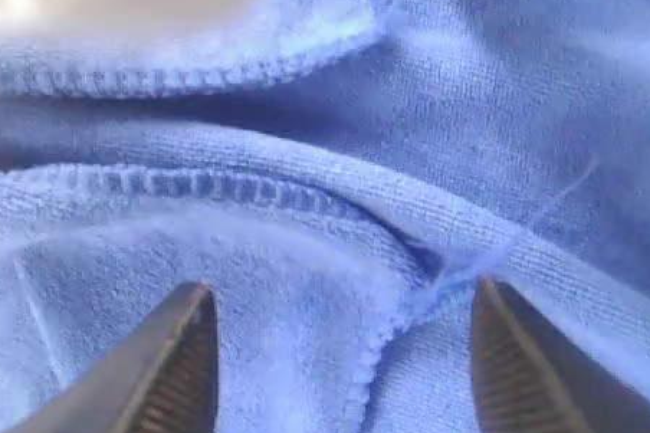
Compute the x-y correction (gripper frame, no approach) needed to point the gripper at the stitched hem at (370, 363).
Move 0.7 cm right and 3.8 cm down.
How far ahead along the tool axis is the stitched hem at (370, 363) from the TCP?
I'd say 4.1 cm.
